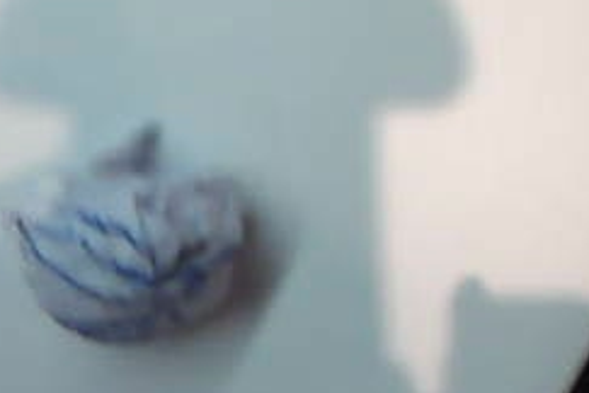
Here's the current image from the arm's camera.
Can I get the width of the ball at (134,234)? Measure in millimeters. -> ~39 millimeters
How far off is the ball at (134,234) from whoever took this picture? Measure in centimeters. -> ~18.6 centimeters
